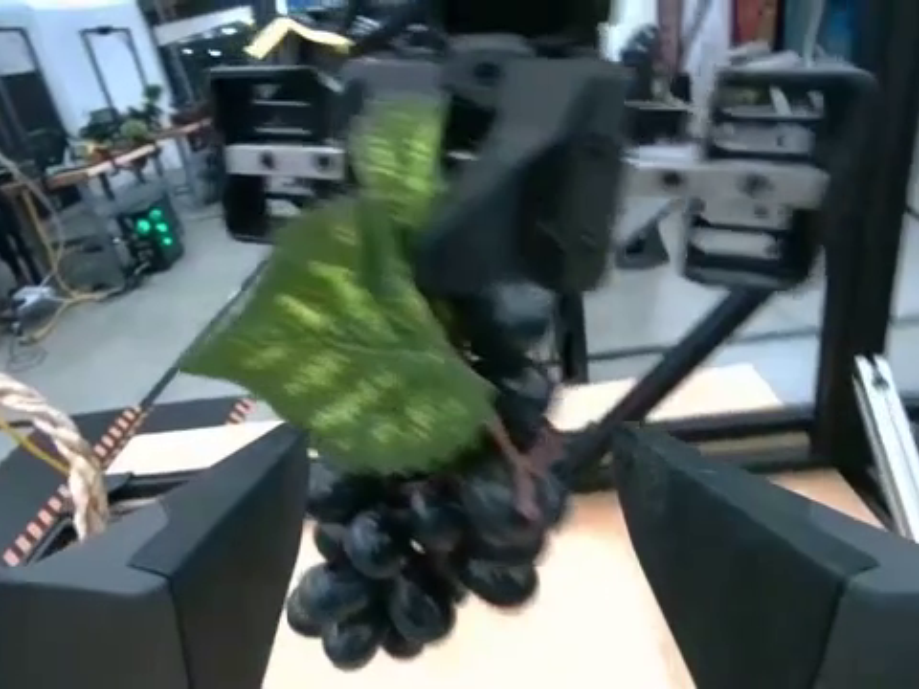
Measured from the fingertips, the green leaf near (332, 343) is 0.031 metres away.
